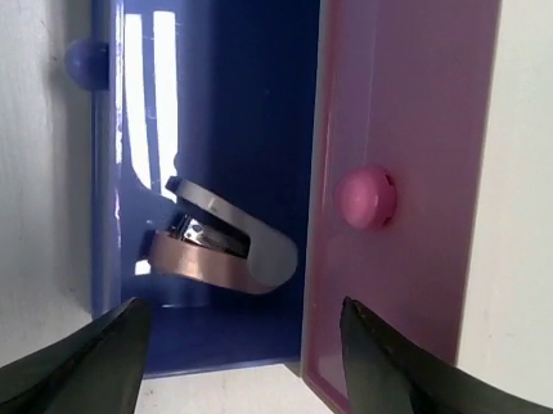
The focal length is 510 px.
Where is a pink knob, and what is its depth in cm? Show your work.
Pixel: (365, 193)
Opposite edges: (354, 172), (380, 225)
Size in the image = √((380 − 354)² + (225 − 172)²) = 59 px
True size ≈ 1.7 cm
Depth = focal length × true size ÷ size in the image = 510 × 1.7 ÷ 59 = 14.7 cm
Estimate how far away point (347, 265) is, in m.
0.164
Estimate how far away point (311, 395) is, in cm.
30.5
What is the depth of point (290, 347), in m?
0.209
